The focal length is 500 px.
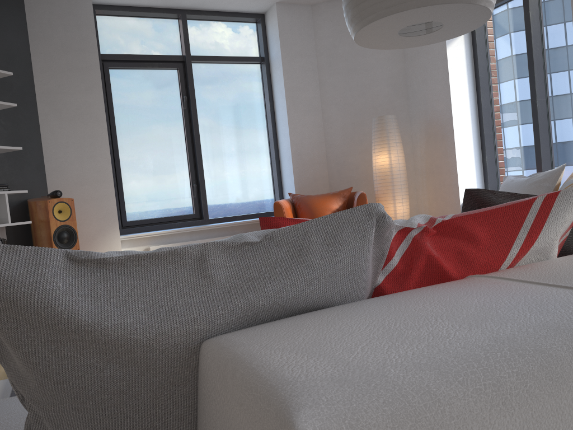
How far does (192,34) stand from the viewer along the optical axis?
566 centimetres

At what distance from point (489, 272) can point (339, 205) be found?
13.8 ft

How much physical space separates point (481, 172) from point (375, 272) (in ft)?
15.5

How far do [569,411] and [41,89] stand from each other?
16.6 ft

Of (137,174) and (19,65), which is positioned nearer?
(19,65)

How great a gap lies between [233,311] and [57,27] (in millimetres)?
4974

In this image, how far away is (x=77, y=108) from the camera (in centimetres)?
473

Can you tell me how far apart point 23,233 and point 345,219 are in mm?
4391

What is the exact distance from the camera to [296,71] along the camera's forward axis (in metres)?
5.69

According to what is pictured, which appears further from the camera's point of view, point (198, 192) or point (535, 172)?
point (198, 192)

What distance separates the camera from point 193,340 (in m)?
0.55

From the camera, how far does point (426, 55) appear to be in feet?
16.8

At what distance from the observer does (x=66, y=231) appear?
4238mm

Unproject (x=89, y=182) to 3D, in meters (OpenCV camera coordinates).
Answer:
(-1.89, -0.31, 4.78)

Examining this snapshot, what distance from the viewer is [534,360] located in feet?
1.32

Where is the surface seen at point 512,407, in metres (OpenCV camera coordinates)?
(0.17, 0.15, 0.38)

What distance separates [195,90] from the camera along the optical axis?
5.67 metres

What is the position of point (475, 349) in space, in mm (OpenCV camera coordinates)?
(156, 110, 408)

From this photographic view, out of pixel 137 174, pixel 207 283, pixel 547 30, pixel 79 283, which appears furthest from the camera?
pixel 137 174

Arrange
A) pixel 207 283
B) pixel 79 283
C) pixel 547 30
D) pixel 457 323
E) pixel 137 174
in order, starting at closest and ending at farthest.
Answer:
pixel 457 323 < pixel 79 283 < pixel 207 283 < pixel 547 30 < pixel 137 174

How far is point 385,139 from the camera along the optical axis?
16.7 feet

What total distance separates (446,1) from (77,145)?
3.94m

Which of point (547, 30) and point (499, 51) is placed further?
point (499, 51)
